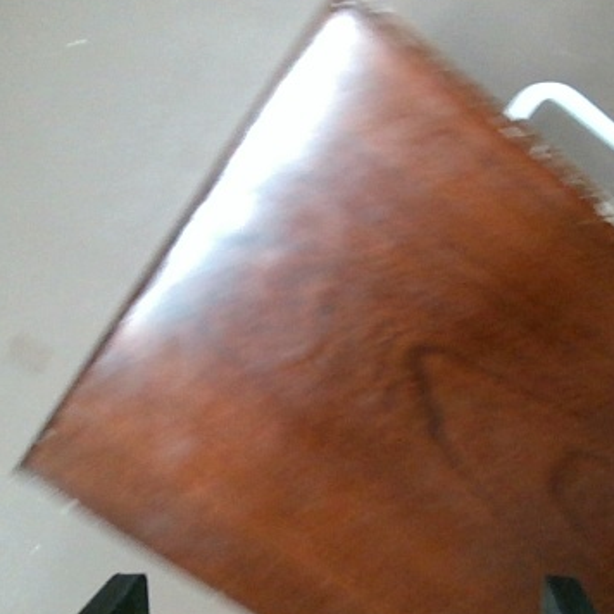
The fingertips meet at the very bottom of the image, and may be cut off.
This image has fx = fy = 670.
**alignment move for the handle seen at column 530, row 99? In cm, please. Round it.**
right: 11 cm, up: 21 cm

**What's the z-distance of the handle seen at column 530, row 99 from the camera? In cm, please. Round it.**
47 cm

